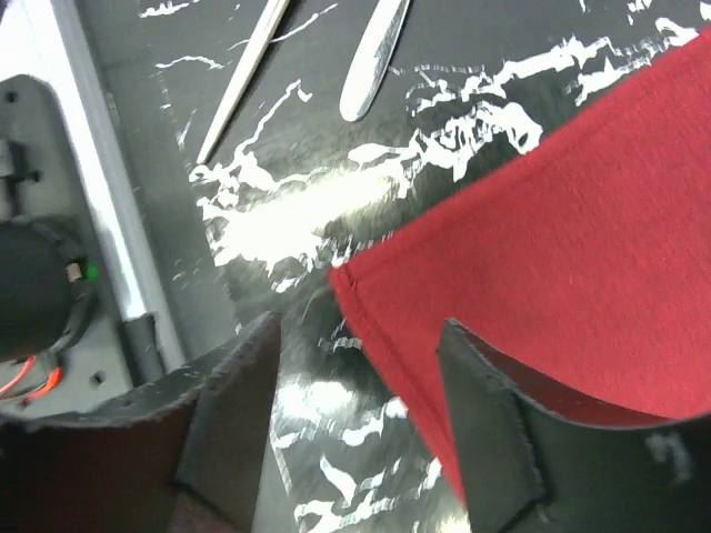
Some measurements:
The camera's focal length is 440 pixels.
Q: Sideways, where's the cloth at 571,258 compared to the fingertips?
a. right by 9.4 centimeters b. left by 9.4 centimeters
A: a.
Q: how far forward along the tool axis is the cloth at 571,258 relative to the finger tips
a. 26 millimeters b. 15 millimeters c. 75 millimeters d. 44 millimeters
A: d.
